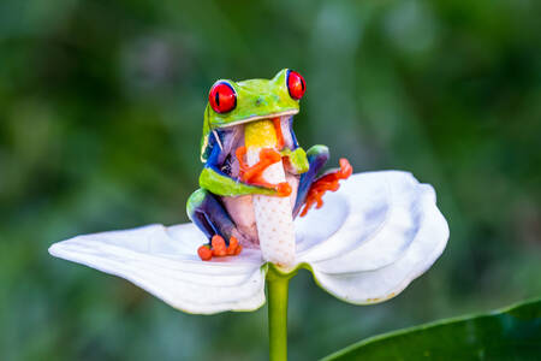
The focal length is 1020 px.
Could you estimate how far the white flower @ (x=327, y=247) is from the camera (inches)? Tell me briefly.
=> The z-distance from the camera to the white flower @ (x=327, y=247) is 10.2 in.
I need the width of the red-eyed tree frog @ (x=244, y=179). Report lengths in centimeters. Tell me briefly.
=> The estimated width of the red-eyed tree frog @ (x=244, y=179) is 3.5 cm.
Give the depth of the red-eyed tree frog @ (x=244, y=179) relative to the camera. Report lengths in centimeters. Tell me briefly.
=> The depth of the red-eyed tree frog @ (x=244, y=179) is 24.4 cm.
